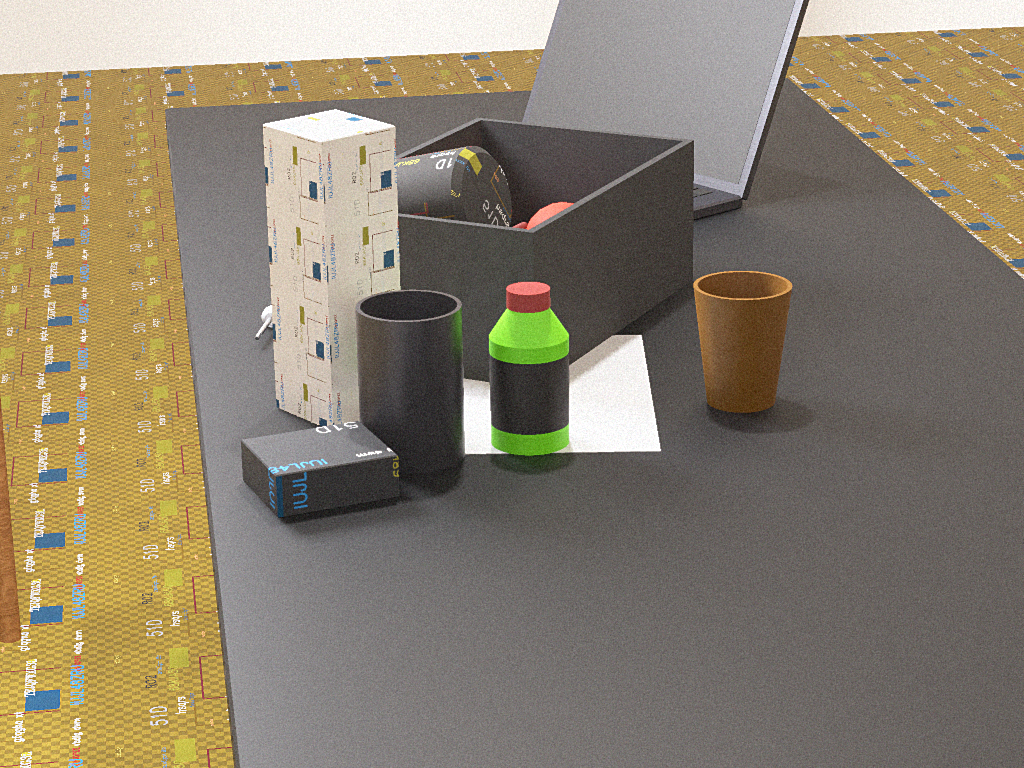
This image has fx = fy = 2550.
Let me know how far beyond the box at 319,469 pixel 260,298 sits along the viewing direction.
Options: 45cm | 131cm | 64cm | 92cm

45cm

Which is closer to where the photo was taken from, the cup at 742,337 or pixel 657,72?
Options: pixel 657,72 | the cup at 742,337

the cup at 742,337

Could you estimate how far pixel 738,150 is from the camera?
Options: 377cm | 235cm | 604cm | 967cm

235cm

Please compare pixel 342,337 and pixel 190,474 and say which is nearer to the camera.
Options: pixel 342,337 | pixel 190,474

pixel 342,337

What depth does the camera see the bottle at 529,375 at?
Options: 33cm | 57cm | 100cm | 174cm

174cm

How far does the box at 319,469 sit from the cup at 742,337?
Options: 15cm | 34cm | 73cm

34cm

